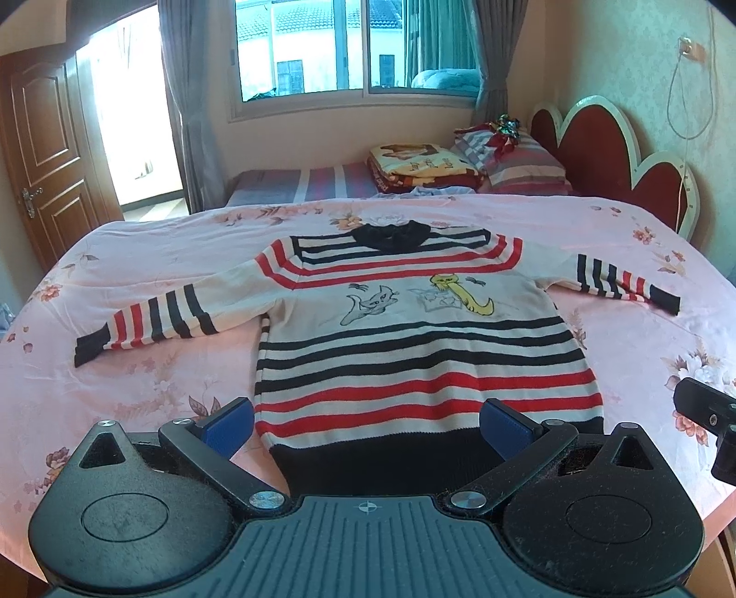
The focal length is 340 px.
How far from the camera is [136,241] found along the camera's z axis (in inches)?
26.71

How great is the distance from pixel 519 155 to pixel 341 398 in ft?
5.227

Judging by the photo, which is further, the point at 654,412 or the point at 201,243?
the point at 201,243

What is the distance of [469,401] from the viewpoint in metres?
0.348

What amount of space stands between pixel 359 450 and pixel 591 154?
188.3 cm

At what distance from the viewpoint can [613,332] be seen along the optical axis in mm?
432

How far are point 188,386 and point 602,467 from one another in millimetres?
425

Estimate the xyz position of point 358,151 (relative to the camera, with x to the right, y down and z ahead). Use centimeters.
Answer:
(-7.3, -104.2, 193.4)

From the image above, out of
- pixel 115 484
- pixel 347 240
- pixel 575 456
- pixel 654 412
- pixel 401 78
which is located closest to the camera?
pixel 115 484

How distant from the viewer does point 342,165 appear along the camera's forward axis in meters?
1.940

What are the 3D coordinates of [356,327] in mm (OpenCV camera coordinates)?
(-17, 9, 448)

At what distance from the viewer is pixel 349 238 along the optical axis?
63.7 cm

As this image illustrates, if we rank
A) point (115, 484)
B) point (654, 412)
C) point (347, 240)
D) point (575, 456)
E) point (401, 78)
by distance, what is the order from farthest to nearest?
point (401, 78)
point (347, 240)
point (654, 412)
point (575, 456)
point (115, 484)

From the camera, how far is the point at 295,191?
162.6 centimetres

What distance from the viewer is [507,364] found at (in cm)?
39.1

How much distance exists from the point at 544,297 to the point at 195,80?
2.065 m

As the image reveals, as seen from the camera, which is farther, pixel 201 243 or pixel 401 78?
pixel 401 78

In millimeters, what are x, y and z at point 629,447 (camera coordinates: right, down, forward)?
(79, 38, 77)

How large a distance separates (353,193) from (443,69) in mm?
1564

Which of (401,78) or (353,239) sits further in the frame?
(401,78)

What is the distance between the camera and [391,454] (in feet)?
1.022

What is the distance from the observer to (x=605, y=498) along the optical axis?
5.3 centimetres

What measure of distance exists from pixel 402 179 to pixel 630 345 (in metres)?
1.309
